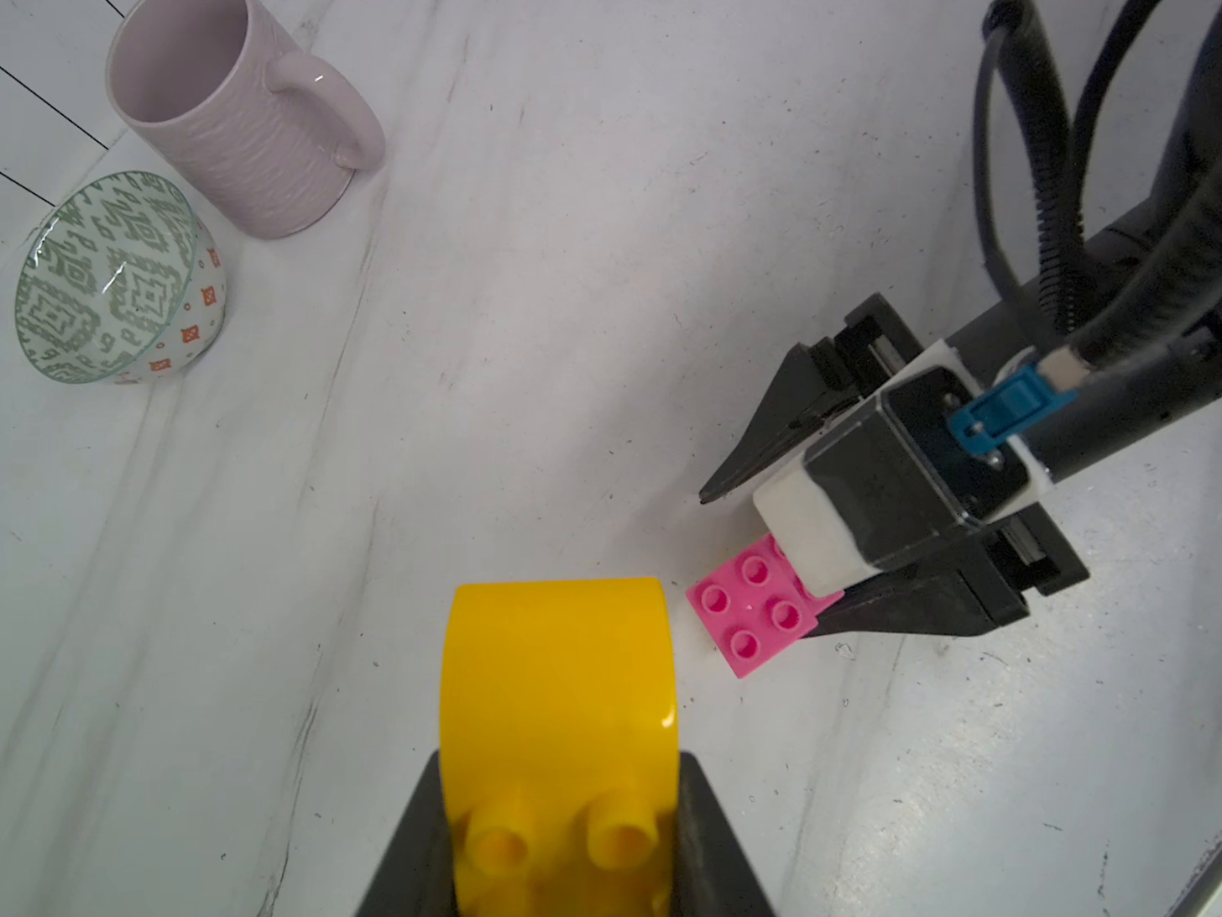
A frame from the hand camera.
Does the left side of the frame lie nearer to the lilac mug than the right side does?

Yes.

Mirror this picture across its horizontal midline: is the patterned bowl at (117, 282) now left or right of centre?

Left.

